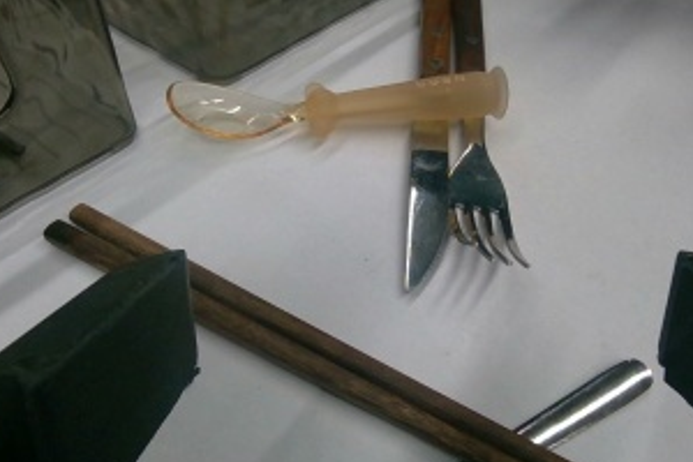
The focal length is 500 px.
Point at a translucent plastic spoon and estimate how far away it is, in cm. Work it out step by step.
Position in the image: (227, 114)
Edge pixels: (174, 113), (507, 98)
Apparent span = √((507 - 174)² + (113 - 98)²) = 333 px
Real span ≈ 12.9 cm
Depth = focal length · real span / apparent span = 500 · 12.9 / 333 = 19.4 cm
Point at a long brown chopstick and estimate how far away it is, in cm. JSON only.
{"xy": [232, 313], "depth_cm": 14.2}
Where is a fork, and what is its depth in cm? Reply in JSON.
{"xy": [477, 195], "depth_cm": 18.4}
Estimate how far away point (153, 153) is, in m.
0.181
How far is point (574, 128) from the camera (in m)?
0.224
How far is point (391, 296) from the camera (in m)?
0.156
